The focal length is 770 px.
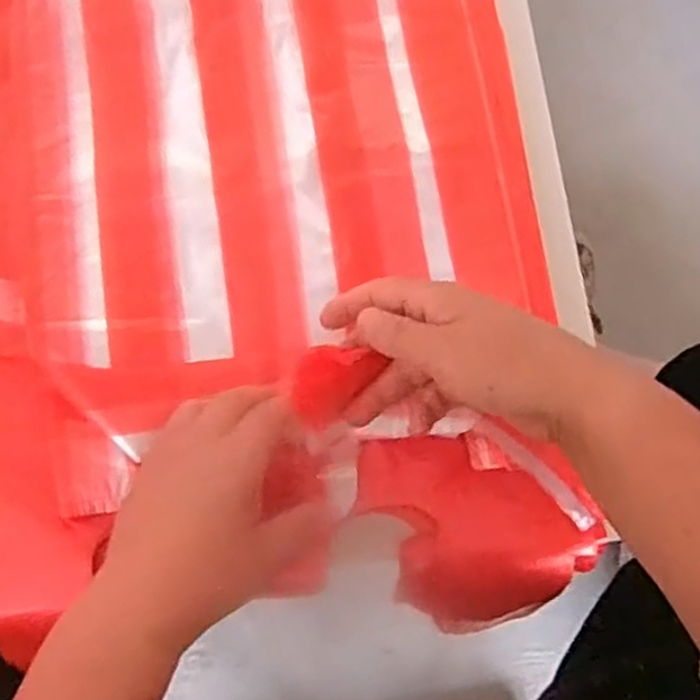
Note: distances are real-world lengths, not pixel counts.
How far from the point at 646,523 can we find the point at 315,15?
38.1 centimetres

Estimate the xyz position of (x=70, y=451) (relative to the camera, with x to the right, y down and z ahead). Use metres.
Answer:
(-0.169, 0.062, 0.450)

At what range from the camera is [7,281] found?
0.48 metres

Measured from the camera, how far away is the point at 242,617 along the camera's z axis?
2.788ft

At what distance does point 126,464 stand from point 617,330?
65.4 cm

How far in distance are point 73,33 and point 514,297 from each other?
34.3 cm

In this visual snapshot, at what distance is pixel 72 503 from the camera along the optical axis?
17.54 inches

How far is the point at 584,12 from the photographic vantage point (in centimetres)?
106.5

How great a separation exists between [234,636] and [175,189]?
54.3 cm

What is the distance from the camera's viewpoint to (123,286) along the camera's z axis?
1.592ft

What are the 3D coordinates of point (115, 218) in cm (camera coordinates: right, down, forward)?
(-15.5, -8.5, 49.7)

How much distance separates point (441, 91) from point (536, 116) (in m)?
0.09

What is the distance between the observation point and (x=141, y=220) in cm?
49.8

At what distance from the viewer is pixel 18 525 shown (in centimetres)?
44.3

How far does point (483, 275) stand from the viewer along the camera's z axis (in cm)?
50.2

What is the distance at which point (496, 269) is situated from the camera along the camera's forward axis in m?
0.50

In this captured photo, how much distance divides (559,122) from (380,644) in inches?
26.36

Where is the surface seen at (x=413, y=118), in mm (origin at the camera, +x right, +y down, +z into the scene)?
(39, -149, 511)
